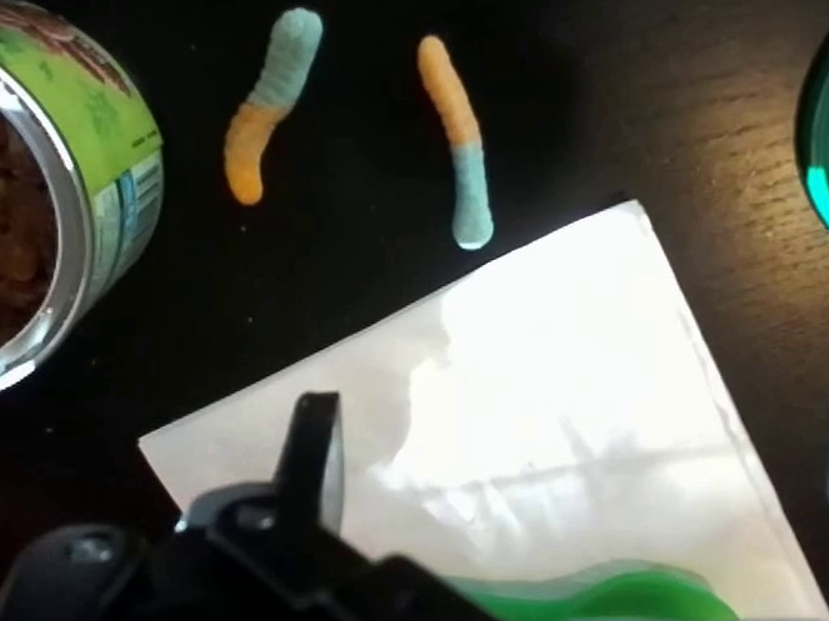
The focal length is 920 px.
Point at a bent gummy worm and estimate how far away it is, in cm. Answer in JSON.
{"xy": [295, 34], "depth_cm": 22.8}
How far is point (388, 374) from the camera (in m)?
0.269
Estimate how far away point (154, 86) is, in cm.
24.2
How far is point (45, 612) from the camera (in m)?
0.096
